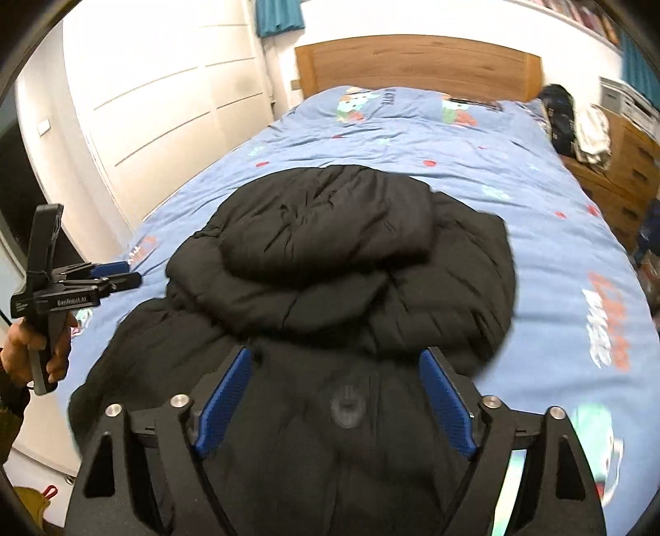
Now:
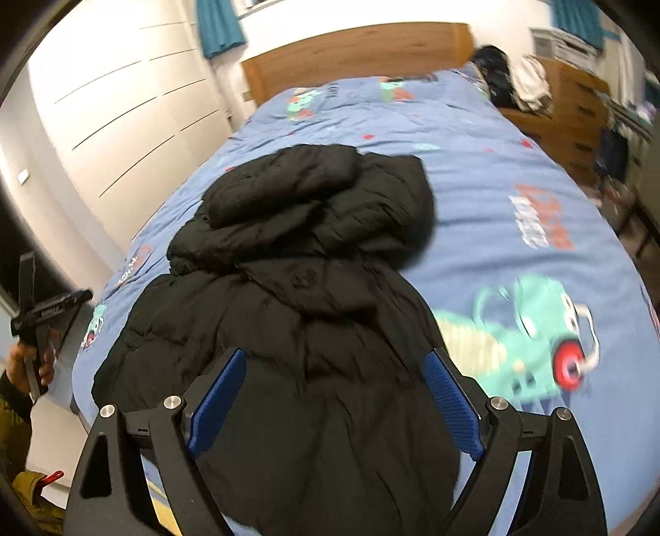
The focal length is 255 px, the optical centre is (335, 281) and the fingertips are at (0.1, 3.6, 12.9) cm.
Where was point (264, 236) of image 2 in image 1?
[297, 318]
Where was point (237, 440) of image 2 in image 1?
out of view
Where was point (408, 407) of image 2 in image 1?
out of view
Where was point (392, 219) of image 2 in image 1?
[480, 333]
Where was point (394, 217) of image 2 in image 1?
[485, 330]
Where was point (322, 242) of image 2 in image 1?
[378, 339]
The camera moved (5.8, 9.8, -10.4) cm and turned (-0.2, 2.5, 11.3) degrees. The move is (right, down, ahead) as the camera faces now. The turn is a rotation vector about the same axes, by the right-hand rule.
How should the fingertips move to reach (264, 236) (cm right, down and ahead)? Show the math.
Same point in image 1: (297, 318)
Lens distortion: small
With the camera's turn undone = (297, 318) rotated by (0.2, -2.5, -11.3) degrees = (294, 325)
Disparity in y = 325 - 236 = 89 px
Pixels from centre = 325 - 281 = 44 px
Depth = (focal length * move down - pixels from centre * move ahead) / disparity = (255 * 9.8 - 44 * (-10.4)) / 89 = (2499 - (-457.6)) / 89 = 2956.6 / 89 = 33.2 cm
Right of the camera ~ -9.5 cm
Down from the camera ~ -6.1 cm
Offset = (right, down, depth) - fingertips = (-9.5, -6.1, 33.2) - (0.1, 3.6, 12.9) = (-9.6, -9.7, 20.3) cm
If I closed now, would that point be between the fingertips? no
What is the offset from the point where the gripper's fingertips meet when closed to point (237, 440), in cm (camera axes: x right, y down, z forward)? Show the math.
Same point in image 1: out of view, so can't triangulate
Depth ~ 18.9 cm
Right of the camera ~ -9.0 cm
Down from the camera ~ 14.8 cm
Offset = (right, down, depth) - fingertips = (-9.0, 14.8, 18.9) - (0.1, 3.6, 12.9) = (-9.1, 11.2, 6.0) cm
If I closed now, would that point be between the fingertips? no
